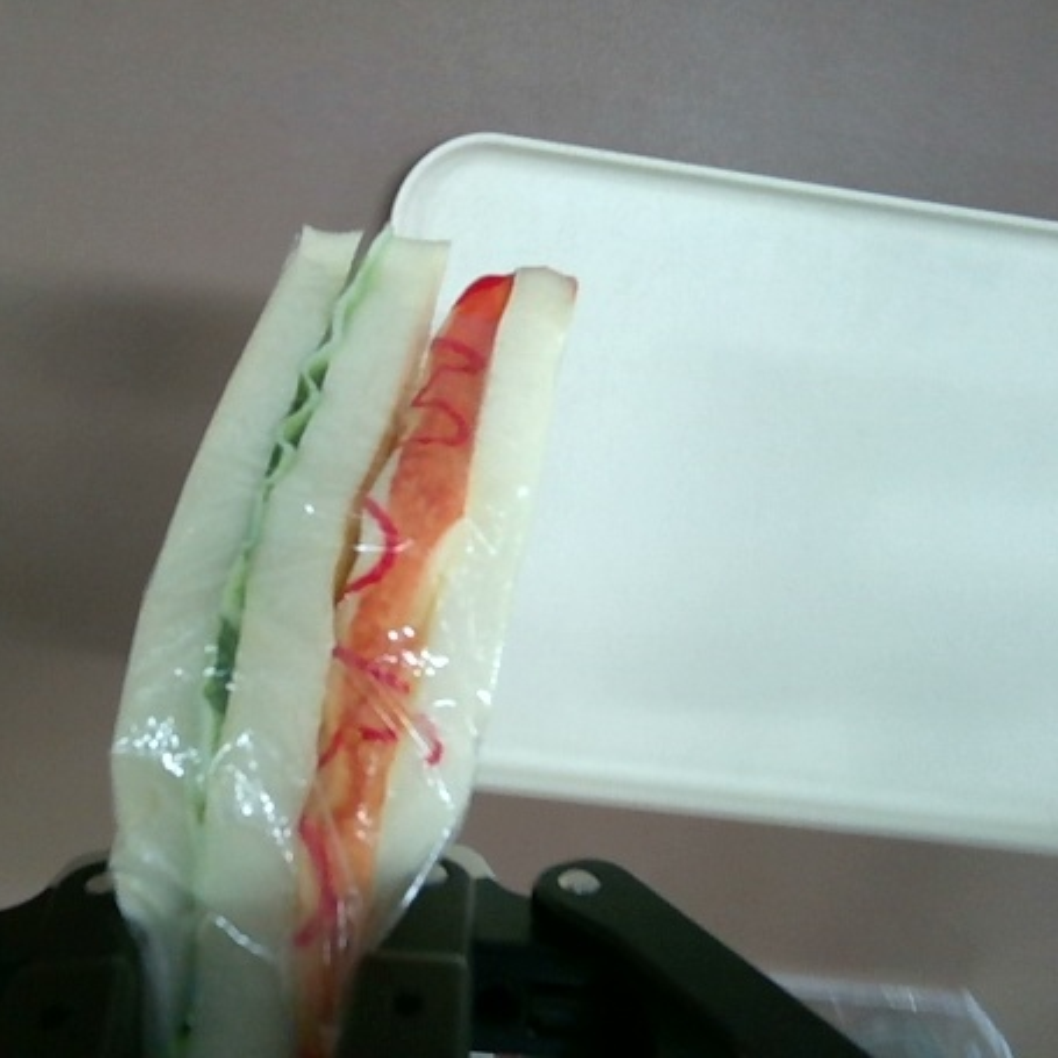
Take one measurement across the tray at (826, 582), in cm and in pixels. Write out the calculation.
Actual size ~ 27.0 cm
Edges: (730, 815), (801, 184)
Apparent size = sqrt((801 - 730)**2 + (815 - 184)**2) = 635 px
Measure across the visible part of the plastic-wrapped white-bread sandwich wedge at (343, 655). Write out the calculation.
Actual size ~ 5.1 cm
Edges: (143, 612), (490, 688)
Apparent size = sqrt((490 - 143)**2 + (688 - 612)**2) = 355 px
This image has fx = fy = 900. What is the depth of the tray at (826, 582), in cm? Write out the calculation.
Depth = focal length * actual size / apparent size = 900 * 27.0 / 635 = 38.3 cm
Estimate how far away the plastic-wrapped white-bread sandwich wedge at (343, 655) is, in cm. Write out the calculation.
Depth = focal length * actual size / apparent size = 900 * 5.1 / 355 = 12.9 cm
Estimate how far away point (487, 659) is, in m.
0.130
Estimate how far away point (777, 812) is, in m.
0.409
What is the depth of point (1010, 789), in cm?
40.4
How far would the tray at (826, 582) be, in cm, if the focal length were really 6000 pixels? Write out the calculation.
Depth = focal length * actual size / apparent size = 6000 * 27.0 / 635 = 255.1 cm
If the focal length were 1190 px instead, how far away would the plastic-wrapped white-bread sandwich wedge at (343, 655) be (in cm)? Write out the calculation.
Depth = focal length * actual size / apparent size = 1190 * 5.1 / 355 = 17.1 cm
